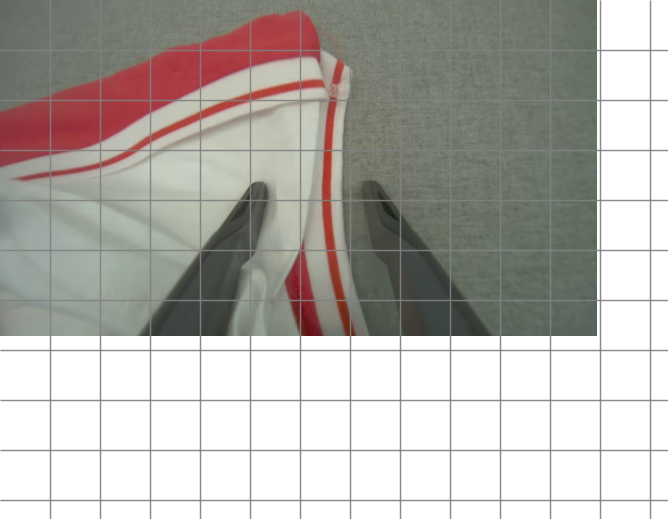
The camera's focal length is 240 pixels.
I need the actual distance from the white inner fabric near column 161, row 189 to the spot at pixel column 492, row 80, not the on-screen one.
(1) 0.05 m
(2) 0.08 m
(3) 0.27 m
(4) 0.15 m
4
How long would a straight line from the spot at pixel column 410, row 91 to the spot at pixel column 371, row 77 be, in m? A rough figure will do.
0.02 m
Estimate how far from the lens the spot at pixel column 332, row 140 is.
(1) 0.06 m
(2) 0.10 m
2
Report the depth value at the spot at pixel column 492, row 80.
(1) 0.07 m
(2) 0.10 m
2
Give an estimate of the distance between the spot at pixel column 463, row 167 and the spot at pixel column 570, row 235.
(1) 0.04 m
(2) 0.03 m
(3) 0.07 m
1
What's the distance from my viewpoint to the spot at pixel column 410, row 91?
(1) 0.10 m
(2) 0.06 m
1
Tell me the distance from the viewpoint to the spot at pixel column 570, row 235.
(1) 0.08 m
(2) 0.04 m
1
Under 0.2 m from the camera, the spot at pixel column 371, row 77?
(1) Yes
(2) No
1
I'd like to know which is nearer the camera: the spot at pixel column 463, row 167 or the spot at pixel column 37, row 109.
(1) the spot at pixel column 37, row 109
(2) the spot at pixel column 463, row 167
2
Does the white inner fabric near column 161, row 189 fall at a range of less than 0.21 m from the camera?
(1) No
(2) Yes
2
